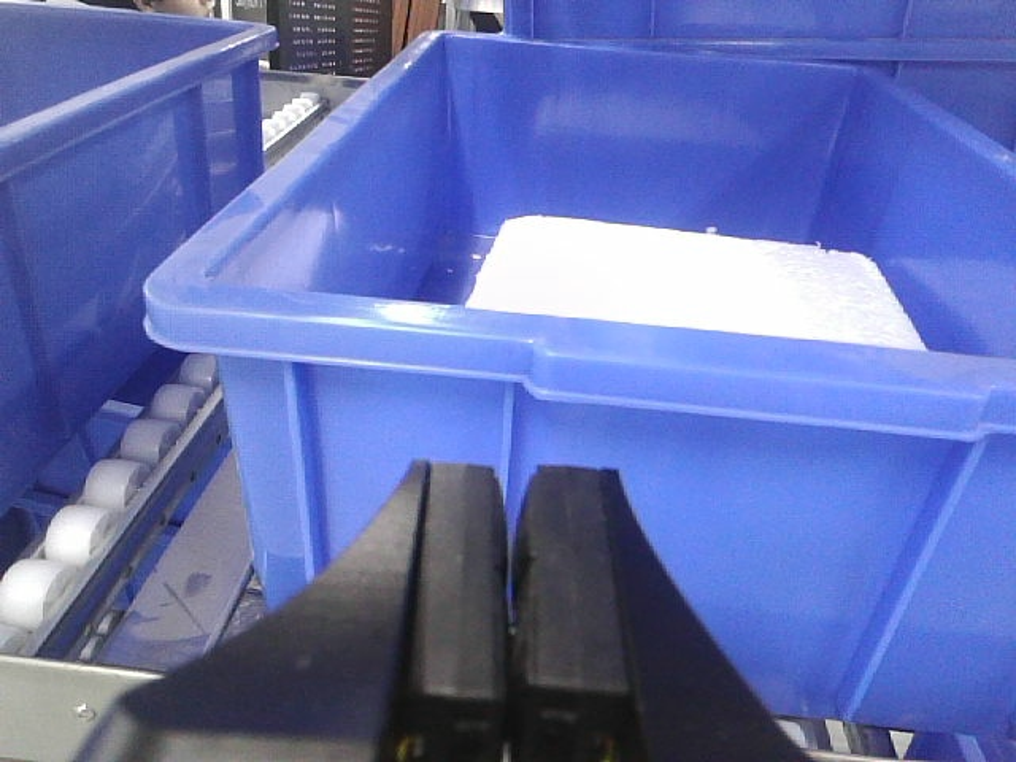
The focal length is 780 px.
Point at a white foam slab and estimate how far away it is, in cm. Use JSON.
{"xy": [699, 278], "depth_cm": 46.0}
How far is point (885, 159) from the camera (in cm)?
53.1
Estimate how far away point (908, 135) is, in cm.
49.9
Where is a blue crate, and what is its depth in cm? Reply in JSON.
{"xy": [635, 431], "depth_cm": 23.3}
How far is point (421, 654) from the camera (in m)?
0.08
